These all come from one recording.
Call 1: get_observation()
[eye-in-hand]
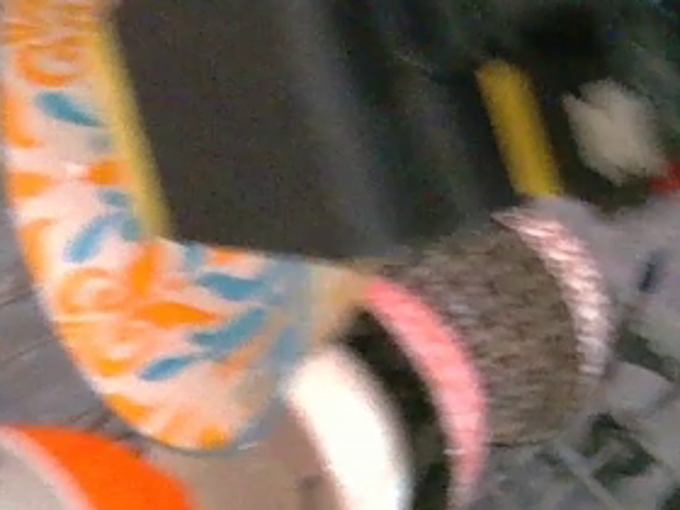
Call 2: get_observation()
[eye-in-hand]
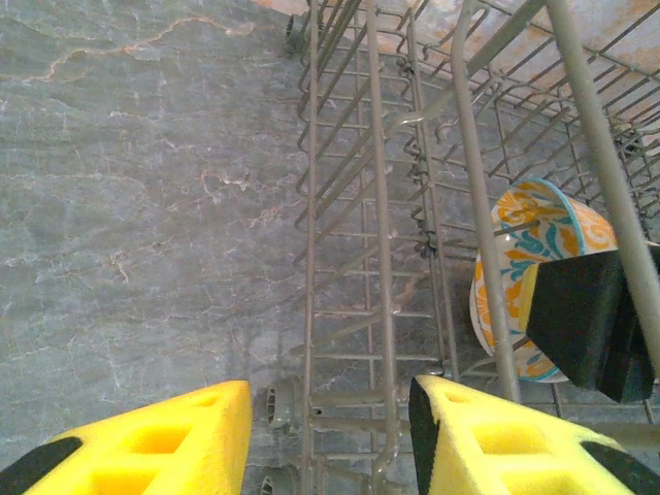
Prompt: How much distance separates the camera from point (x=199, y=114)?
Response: Roughly 0.332 m from the viewpoint.

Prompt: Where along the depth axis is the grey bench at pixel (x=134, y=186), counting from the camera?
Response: It's roughly 0.289 m from the lens.

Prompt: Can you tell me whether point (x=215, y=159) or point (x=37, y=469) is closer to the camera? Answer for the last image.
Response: Point (x=37, y=469) is nearer.

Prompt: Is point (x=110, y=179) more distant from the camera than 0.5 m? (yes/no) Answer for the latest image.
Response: No.

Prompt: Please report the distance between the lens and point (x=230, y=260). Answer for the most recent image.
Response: That's 0.296 m.

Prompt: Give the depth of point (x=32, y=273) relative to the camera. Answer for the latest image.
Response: It's about 0.244 m away.

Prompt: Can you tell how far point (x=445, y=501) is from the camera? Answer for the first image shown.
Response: The camera is 0.336 m from point (x=445, y=501).

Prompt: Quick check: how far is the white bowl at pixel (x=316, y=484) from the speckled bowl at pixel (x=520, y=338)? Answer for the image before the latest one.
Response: roughly 0.118 m

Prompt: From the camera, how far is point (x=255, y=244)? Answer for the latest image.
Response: About 0.308 m from the camera.

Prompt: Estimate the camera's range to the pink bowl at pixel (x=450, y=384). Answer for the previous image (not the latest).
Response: Around 0.335 m.

